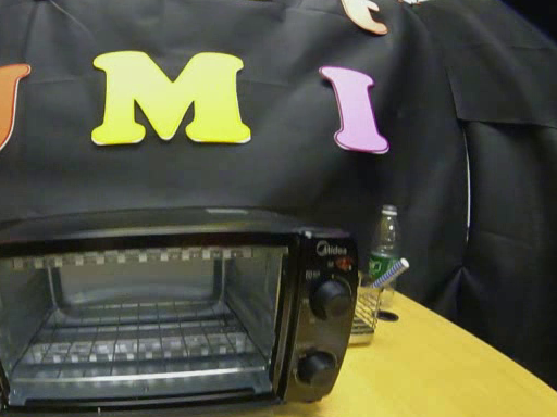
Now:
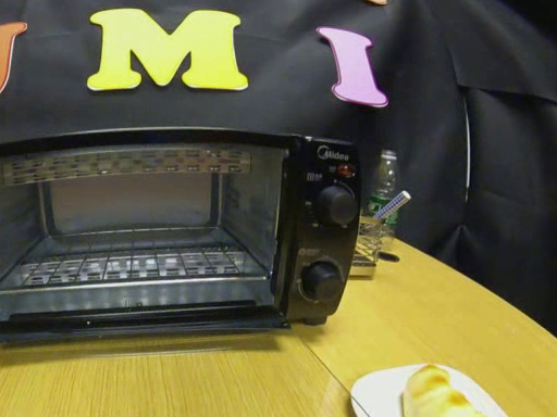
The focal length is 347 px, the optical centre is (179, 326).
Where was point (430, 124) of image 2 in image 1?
[430, 165]
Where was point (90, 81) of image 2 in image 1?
[95, 135]
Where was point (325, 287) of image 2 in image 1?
[320, 377]
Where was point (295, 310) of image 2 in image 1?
[292, 394]
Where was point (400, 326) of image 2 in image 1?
[393, 397]
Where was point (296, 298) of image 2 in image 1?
[293, 384]
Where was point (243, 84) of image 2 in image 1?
[246, 136]
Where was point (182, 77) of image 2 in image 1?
[185, 130]
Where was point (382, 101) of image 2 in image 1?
[383, 147]
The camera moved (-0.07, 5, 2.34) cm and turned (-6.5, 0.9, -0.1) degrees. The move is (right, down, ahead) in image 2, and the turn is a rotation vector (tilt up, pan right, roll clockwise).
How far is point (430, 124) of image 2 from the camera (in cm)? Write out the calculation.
Match in image 1: (430, 165)
Lens distortion: too large to triangulate
Depth by eye ≈ 57.0 cm
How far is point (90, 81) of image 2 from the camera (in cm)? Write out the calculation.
Match in image 1: (95, 135)
Lens distortion: too large to triangulate
Depth by eye ≈ 49.7 cm
